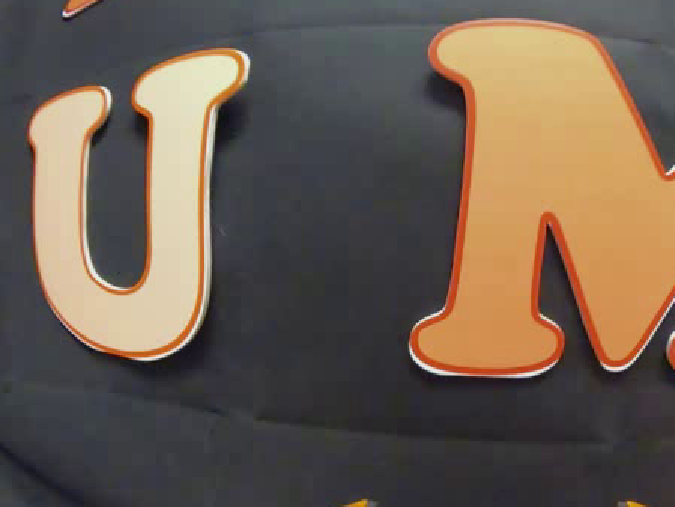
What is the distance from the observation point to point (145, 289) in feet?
1.41

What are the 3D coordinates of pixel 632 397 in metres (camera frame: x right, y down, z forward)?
(0.237, 0.133, 0.322)

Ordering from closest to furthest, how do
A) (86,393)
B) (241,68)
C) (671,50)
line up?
(671,50) → (241,68) → (86,393)

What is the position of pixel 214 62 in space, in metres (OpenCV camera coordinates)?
(-0.121, -0.190, 0.390)

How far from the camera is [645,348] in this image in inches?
12.36

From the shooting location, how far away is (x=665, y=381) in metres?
0.31

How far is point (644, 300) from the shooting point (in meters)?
0.30

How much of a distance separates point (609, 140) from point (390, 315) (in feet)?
0.74

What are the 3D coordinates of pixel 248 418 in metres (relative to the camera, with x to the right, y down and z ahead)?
(-0.090, 0.166, 0.418)

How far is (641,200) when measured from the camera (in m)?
0.30

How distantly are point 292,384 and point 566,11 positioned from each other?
1.373ft

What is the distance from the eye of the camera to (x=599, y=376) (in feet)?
1.07

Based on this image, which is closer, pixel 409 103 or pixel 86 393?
pixel 409 103

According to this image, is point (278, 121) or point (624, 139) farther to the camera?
point (278, 121)

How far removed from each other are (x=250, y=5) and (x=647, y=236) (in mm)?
421

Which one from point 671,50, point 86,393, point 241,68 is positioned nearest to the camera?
point 671,50

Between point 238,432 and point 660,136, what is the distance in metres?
0.47

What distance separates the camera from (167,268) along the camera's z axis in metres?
0.42

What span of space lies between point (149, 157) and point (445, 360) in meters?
0.33

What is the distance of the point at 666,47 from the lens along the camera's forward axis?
0.29 meters

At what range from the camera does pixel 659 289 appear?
299 millimetres

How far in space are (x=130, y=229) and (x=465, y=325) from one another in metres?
0.32

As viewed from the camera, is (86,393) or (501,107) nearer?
(501,107)
